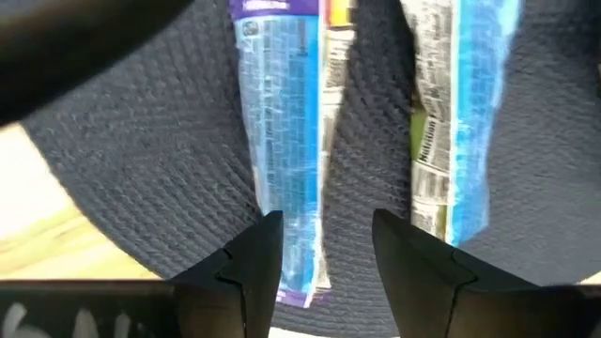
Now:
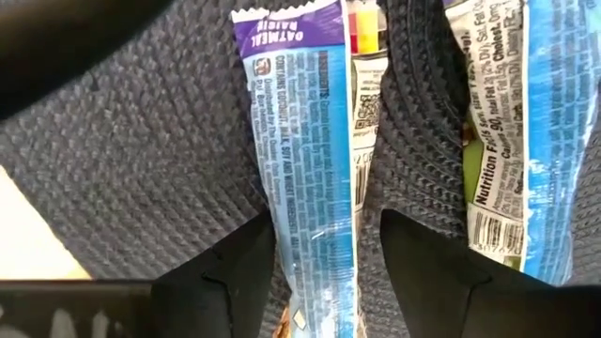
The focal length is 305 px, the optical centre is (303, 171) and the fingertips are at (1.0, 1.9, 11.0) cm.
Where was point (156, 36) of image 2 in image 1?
out of view
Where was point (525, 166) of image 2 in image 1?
[453, 127]
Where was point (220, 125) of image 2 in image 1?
[211, 79]
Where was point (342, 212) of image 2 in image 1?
[311, 154]
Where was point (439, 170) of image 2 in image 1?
[392, 133]
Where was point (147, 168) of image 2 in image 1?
[143, 113]
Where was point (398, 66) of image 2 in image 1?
[362, 41]
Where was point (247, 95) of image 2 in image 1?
[236, 52]
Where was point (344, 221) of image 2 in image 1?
[312, 161]
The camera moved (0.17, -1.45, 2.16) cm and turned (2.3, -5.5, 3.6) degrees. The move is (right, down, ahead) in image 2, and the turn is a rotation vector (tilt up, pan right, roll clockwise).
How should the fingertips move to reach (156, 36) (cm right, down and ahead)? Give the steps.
Match in image 1: out of view, so can't triangulate
Estimated depth ≈ 9.6 cm
Right of the camera = (x - centre x) · depth / focal length = (156 - 303) · 9.6 / 305 = -4.6 cm
Down from the camera = (y - centre y) · depth / focal length = (36 - 171) · 9.6 / 305 = -4.2 cm
From the fingertips = (right, down, depth) - fingertips = (-4.6, -4.2, 9.6) - (1.0, 1.9, 11.0) = (-5.6, -6.1, -1.4) cm
Between the fingers? no
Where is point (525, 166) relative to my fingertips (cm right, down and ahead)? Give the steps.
Match in image 1: (453, 127)
Lens distortion: small
Corrected for the turn = (453, 127) rotated by (-2.3, 5.5, -3.6) degrees = (487, 127)
Disparity in y = 127 - 166 = -39 px
Pixels from centre = 127 - 171 = -44 px
Depth = (focal length · move down - pixels from centre · move ahead) / disparity = (305 · (-1.45) - (-44) · 2.16) / (-39) = (-442.25 - (-95.04)) / (-39) = -347.21 / (-39) = 8.9 cm
Right of the camera = (x - centre x) · depth / focal length = (525 - 303) · 8.9 / 305 = 6.5 cm
Down from the camera = (y - centre y) · depth / focal length = (166 - 171) · 8.9 / 305 = -0.1 cm
From the fingertips = (right, down, depth) - fingertips = (6.5, -0.1, 8.9) - (1.0, 1.9, 11.0) = (5.5, -2.0, -2.1) cm
Between the fingers? no
